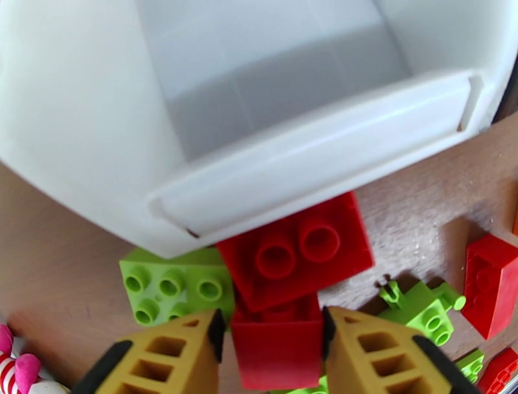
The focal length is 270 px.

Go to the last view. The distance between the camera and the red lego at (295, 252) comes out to 9 cm.
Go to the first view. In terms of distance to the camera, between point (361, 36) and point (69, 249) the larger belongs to point (69, 249).
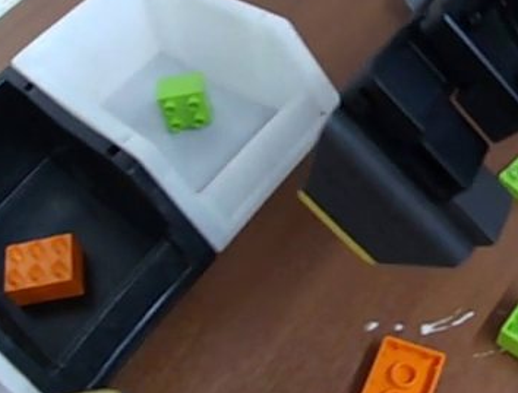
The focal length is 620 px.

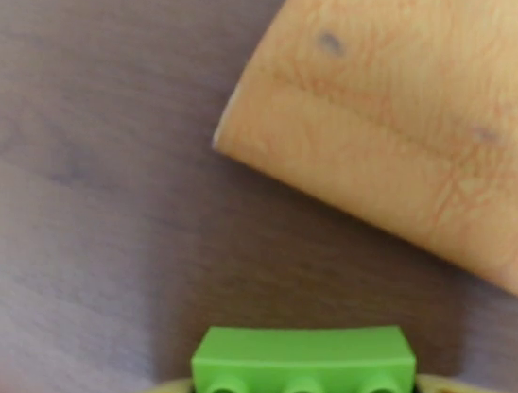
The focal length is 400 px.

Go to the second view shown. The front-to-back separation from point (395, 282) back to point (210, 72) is 10 cm.
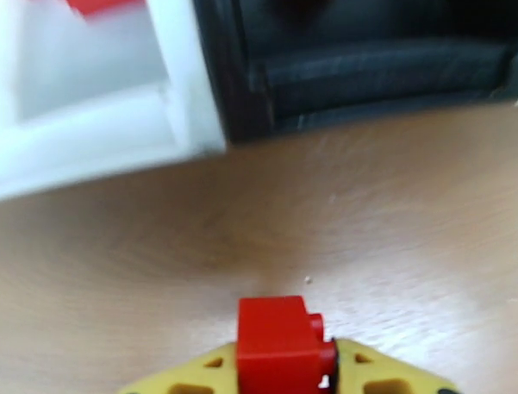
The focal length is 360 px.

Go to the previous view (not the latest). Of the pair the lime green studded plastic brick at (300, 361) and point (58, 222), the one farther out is point (58, 222).
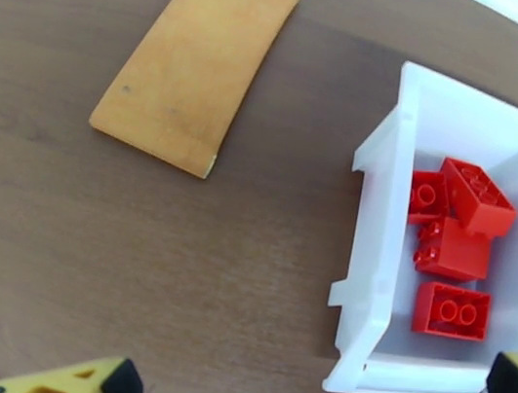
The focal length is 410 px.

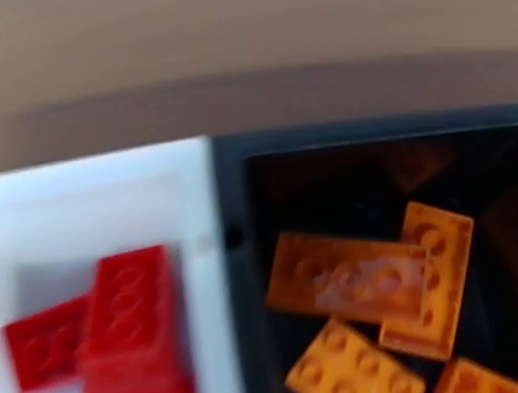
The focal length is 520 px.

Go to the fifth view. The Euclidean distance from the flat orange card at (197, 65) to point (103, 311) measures 17 cm.
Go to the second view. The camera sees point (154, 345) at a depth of 33 cm.
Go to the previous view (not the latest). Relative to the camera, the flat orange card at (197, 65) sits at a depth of 26 cm.
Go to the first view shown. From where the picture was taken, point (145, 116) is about 8 cm away.
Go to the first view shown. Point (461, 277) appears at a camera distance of 11 cm.
